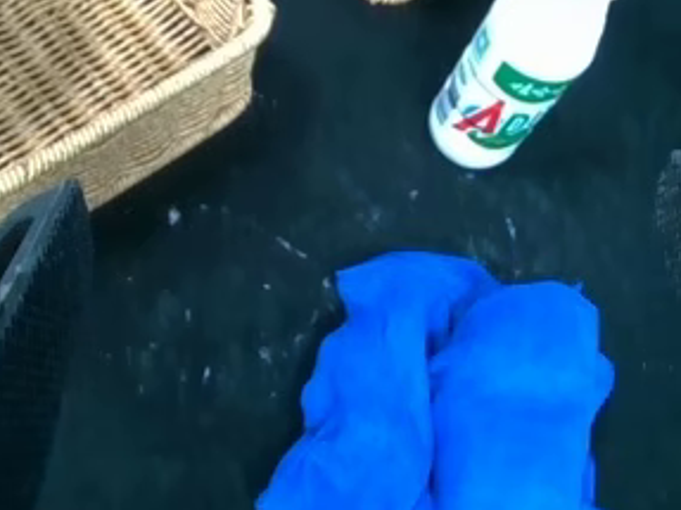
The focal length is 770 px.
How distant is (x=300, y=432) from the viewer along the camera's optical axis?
348 mm

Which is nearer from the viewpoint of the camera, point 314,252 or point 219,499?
point 219,499

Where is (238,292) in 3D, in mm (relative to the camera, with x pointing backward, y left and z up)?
(-366, 49, -18)

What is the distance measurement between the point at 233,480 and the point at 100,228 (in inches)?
5.22

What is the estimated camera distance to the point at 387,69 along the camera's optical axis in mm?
437

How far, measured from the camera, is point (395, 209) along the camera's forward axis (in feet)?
1.321

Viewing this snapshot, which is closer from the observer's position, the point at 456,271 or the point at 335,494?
the point at 335,494

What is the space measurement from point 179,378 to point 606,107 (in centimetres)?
29.7

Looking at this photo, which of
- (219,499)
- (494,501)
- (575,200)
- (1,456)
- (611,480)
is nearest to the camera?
(1,456)

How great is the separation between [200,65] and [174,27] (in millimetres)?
87

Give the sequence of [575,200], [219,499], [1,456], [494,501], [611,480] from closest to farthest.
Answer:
[1,456], [494,501], [219,499], [611,480], [575,200]

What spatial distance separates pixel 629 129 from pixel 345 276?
21.3cm

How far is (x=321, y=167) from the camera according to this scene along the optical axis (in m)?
0.403

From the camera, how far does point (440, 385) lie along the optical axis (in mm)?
325

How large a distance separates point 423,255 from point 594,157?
0.138m

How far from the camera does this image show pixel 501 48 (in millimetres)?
346

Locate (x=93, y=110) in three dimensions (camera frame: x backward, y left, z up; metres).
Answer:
(-0.377, 0.124, 0.073)

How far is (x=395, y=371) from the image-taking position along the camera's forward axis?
1.055 feet

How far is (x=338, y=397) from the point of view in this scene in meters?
0.322

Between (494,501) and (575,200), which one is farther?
(575,200)

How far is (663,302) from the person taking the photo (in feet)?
1.375

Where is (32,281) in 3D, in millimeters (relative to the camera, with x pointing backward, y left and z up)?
(-95, 39, -3)

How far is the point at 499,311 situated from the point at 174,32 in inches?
8.77
